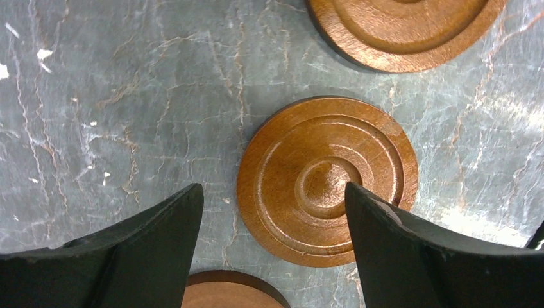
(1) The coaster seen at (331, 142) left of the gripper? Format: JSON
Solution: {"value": false}
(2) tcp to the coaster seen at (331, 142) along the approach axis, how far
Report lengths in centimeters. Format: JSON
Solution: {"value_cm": 2.6}
